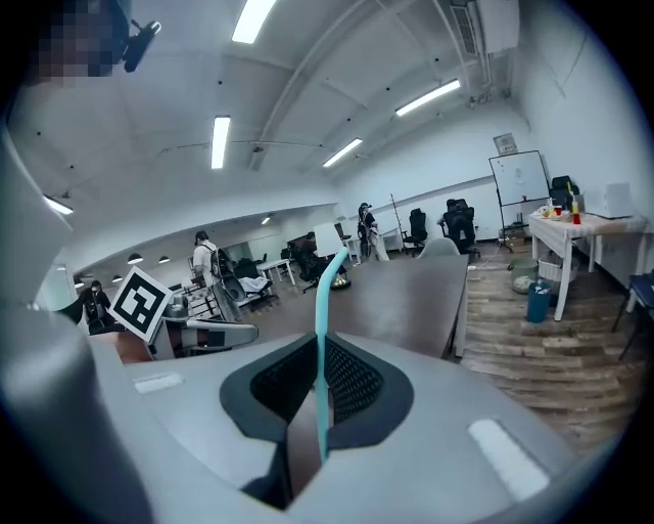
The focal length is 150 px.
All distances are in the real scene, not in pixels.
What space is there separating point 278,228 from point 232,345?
18.668ft

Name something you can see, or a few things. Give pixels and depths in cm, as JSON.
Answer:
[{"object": "straw", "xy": [321, 329], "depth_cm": 10.2}]

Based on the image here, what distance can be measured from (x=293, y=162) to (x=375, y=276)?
4202mm

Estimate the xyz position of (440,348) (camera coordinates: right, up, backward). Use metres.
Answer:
(0.256, -0.202, -0.266)

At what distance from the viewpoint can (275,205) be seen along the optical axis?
3908mm

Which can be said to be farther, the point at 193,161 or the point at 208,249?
the point at 193,161

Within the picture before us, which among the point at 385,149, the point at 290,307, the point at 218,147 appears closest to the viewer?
the point at 290,307

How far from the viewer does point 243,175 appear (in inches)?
133.12

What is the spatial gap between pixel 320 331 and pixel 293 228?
5.868 meters

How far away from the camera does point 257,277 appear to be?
10.559 ft

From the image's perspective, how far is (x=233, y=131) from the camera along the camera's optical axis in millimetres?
2115

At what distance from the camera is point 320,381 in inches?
3.81

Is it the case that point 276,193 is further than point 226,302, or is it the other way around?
point 276,193

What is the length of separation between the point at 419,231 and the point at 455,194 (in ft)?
3.903

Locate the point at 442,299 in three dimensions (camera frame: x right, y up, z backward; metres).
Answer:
(0.392, -0.140, -0.434)

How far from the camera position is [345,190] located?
480.2 cm

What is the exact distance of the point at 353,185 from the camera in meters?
4.546

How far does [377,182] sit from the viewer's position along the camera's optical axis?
394.3cm
